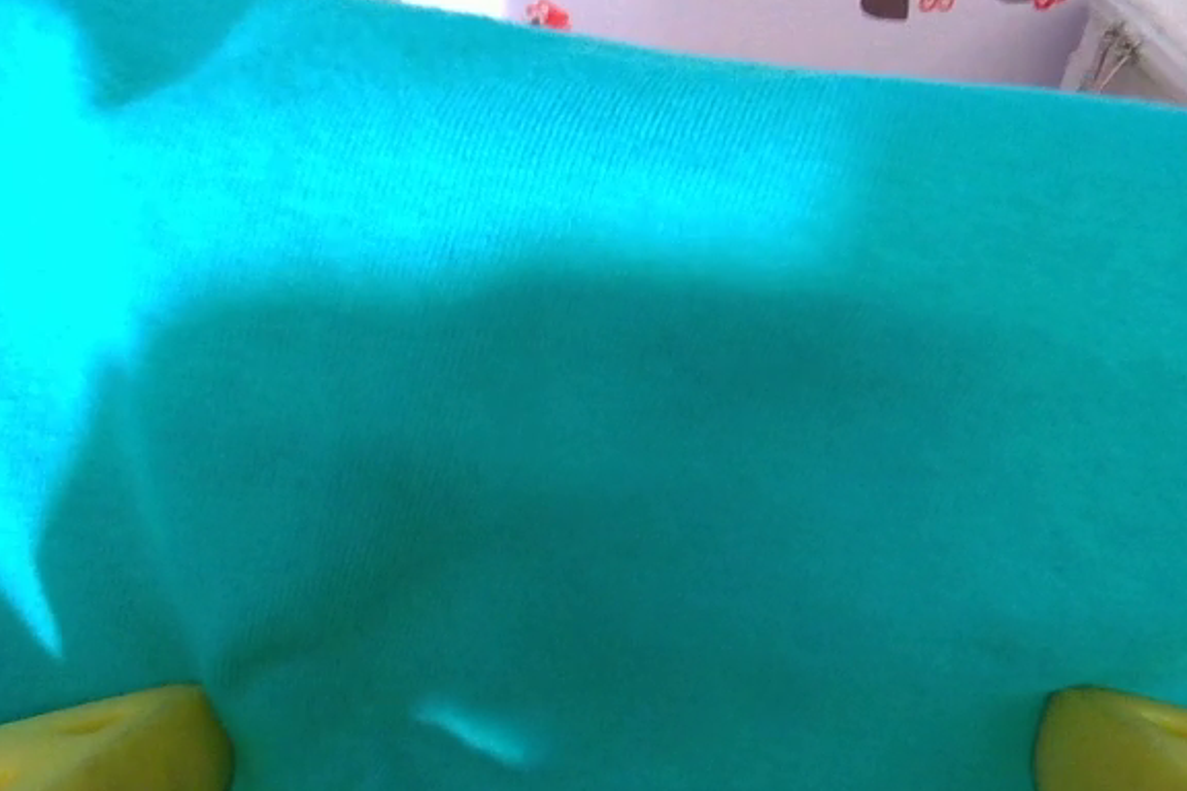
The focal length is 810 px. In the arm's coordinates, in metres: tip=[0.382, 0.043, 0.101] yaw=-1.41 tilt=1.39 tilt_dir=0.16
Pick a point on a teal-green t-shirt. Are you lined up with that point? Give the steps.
Teal-green t-shirt: at (623, 445)
Where the gripper would land if it went straight down: (631, 676)
Offset right in the image ≈ -0.001 m
Offset up in the image ≈ 0.011 m
Image right, in the arm's axes = (cos(yaw), sin(yaw)) = (cos(-1.41), sin(-1.41)) = (0.160, -0.987)
Image up, in the arm's axes = (-sin(yaw), cos(yaw)) = (0.987, 0.160)
Move = offset right × image right + offset up × image up = -0.001 × (0.160, -0.987) + 0.011 × (0.987, 0.160) = (0.011, 0.003) m
Target = tip + move = (0.382, 0.043) + (0.011, 0.003) = (0.393, 0.046) m
Length of the move = √(0.011² + 0.003²) = 0.011 m
Lined up (within 0.02 m)? 0.011 < 0.02, so yes
